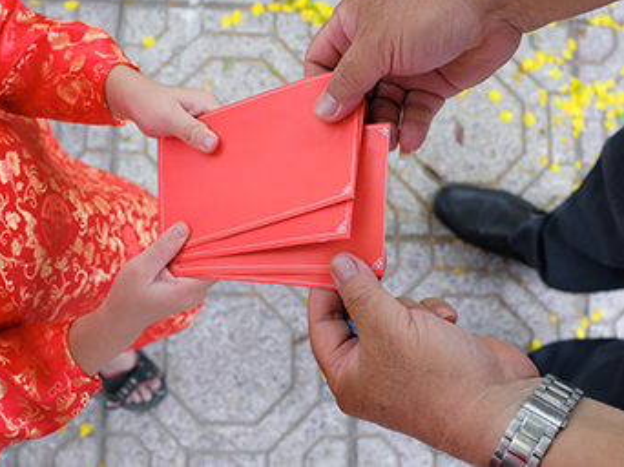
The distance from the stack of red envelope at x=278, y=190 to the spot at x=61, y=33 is 6.5 in.
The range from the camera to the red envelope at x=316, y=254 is 18.4 in.
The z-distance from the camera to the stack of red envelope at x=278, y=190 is 18.5 in.
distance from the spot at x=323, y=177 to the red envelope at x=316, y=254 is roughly 1.8 in
